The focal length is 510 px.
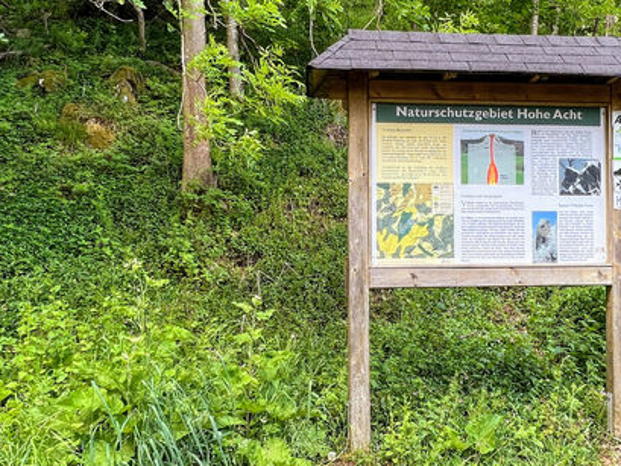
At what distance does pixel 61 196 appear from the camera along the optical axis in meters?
6.38

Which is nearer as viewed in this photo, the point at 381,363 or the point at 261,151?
the point at 381,363

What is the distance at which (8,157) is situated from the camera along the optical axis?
6788mm

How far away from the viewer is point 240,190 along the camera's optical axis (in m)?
7.15

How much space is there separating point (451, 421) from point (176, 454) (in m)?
1.81

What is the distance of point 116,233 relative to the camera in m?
6.02

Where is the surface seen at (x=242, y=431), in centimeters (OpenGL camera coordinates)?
(-40, -119, -312)

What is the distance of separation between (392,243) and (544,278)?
111 cm

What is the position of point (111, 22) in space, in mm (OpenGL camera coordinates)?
(-4195, 4479, -10897)

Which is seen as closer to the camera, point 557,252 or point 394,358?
point 557,252

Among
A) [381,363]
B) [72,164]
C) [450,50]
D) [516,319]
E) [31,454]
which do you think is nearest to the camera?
[31,454]

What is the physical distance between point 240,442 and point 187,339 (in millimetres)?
1086

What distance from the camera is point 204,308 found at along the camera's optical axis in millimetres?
5245

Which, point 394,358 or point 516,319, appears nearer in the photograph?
point 394,358

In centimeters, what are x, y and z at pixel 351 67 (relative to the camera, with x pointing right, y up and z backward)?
(27, 106, -322)

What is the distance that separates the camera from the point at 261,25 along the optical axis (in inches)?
236

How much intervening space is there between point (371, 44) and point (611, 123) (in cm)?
187

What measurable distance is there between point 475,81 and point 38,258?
4.67 m

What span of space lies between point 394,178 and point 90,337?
2.89m

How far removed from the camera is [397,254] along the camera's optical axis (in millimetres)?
3544

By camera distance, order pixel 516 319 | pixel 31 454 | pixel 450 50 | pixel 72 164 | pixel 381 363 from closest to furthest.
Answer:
pixel 31 454, pixel 450 50, pixel 381 363, pixel 516 319, pixel 72 164

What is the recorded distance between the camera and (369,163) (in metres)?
3.52

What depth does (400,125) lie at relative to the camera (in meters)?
3.54
